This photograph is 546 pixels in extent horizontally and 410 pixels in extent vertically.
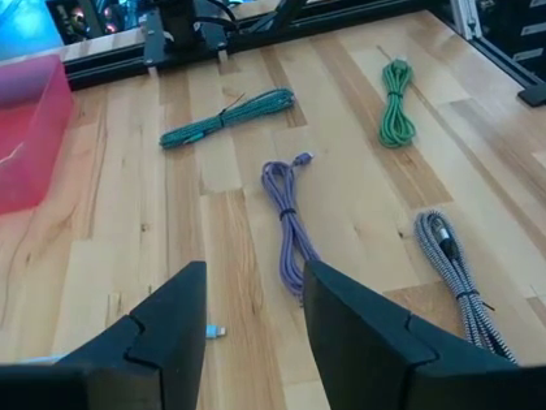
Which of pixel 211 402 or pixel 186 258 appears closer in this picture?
pixel 211 402

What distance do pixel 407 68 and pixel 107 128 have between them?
1.252ft

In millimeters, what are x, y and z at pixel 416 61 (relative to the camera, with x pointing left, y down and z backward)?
(-176, -178, -552)

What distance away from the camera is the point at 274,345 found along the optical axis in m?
0.306

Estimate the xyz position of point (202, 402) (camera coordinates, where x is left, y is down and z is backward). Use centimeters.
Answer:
(4.9, 13.5, -28.2)

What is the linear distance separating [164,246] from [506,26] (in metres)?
0.622

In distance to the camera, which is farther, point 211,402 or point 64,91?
point 64,91

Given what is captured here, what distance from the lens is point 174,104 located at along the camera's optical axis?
1.819 ft

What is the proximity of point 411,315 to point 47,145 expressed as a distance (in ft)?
1.655

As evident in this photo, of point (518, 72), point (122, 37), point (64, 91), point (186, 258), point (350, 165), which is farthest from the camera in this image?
point (122, 37)

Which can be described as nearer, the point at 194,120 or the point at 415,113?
the point at 415,113

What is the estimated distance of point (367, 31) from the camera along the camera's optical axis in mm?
626

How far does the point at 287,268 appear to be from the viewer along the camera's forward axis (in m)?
0.335

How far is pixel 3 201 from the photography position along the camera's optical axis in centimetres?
42.4

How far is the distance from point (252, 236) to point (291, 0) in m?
0.387

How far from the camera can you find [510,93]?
485 millimetres

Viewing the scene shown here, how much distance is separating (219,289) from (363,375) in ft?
0.916

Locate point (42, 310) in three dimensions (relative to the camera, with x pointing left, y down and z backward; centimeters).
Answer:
(20.2, 9.3, -34.5)

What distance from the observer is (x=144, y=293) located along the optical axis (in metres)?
0.348

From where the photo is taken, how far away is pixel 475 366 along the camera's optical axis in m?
0.061

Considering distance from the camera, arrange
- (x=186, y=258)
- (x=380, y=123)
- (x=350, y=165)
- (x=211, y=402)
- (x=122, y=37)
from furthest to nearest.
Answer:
(x=122, y=37) → (x=380, y=123) → (x=350, y=165) → (x=186, y=258) → (x=211, y=402)

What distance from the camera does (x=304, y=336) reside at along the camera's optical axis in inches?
12.17

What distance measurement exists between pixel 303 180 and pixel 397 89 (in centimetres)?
16.9
